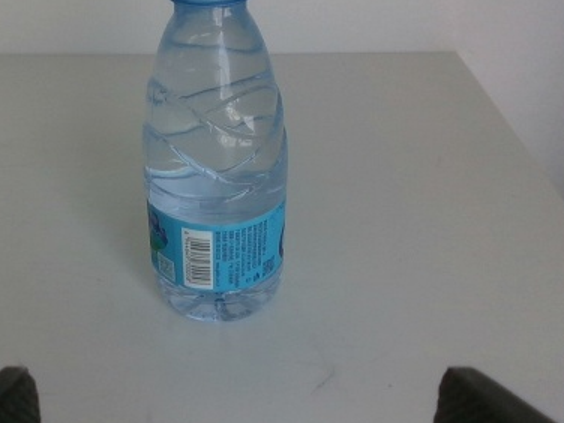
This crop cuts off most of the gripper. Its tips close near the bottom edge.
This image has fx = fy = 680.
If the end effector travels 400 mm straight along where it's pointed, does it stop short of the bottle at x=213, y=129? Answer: No.
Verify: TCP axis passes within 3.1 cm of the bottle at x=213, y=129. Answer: Yes.
